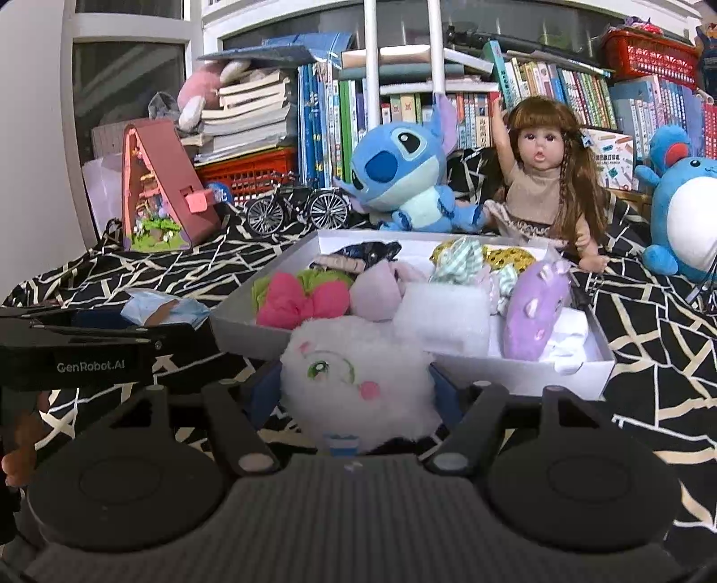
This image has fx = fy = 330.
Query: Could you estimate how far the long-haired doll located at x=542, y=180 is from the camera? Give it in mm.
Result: 378
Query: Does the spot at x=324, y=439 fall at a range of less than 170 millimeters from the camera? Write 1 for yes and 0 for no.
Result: 1
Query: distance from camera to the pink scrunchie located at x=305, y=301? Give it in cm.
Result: 23.5
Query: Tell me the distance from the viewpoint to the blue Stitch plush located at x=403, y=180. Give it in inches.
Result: 16.5
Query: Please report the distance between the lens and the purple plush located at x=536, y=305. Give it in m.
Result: 0.185
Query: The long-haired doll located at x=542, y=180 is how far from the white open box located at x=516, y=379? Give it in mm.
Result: 318
